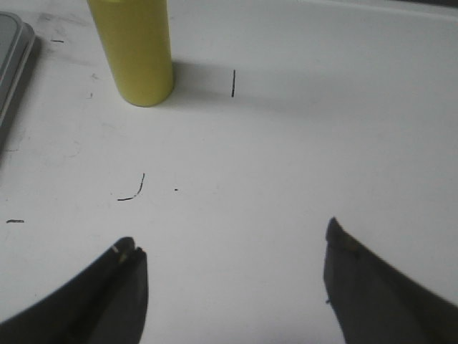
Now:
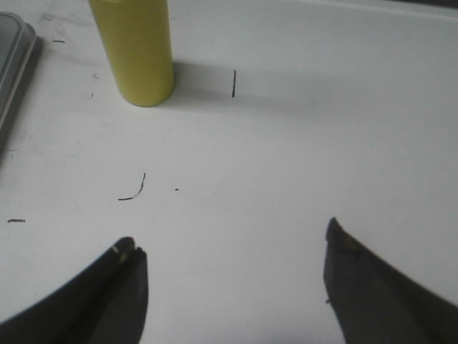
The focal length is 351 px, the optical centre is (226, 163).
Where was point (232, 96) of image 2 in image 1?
[232, 96]
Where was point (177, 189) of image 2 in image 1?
[176, 189]
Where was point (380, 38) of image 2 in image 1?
[380, 37]
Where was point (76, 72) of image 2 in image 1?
[75, 72]
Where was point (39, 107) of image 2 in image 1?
[38, 107]
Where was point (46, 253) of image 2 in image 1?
[45, 253]
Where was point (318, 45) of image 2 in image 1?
[318, 45]
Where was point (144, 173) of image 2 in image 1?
[144, 174]
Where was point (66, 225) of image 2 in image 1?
[65, 225]
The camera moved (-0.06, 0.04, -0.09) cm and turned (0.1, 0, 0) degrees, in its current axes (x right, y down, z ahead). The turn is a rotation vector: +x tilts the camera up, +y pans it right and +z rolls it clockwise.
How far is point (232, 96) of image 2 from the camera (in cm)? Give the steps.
Same point in image 1: (232, 96)
Lens distortion: small
Corrected for the turn = (232, 96) rotated by (-0.1, 0, 0) degrees = (232, 97)
Shift in y = 97 - 96 = 1 px, too small to triangulate
Depth ≈ 40.6 cm
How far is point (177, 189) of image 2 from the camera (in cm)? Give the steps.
Same point in image 1: (176, 189)
Lens distortion: small
Corrected for the turn = (176, 189) rotated by (-0.1, 0, 0) degrees = (176, 190)
Shift in x = 176 - 177 = -1 px, too small to triangulate
Depth ≈ 35.4 cm
